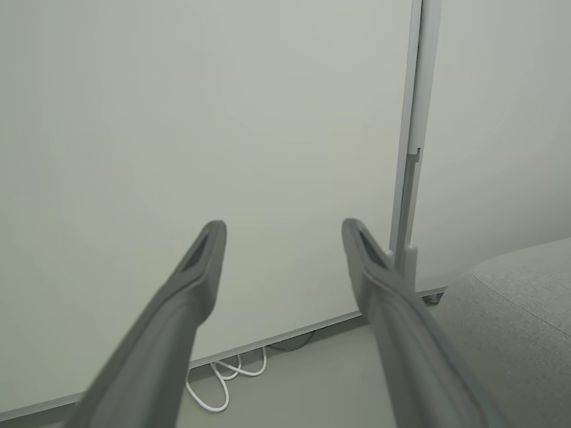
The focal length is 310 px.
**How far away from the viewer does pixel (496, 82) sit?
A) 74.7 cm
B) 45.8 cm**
A) 74.7 cm

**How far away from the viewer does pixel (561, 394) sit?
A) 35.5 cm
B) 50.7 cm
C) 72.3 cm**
A) 35.5 cm

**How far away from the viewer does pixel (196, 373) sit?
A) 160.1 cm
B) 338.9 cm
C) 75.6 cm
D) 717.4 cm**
C) 75.6 cm

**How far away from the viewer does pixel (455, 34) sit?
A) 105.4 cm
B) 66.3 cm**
B) 66.3 cm

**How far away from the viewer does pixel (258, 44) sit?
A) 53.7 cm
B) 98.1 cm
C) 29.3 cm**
A) 53.7 cm

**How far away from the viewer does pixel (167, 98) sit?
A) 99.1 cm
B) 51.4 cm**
B) 51.4 cm

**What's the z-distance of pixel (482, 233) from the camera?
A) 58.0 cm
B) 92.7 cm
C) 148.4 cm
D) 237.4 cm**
B) 92.7 cm

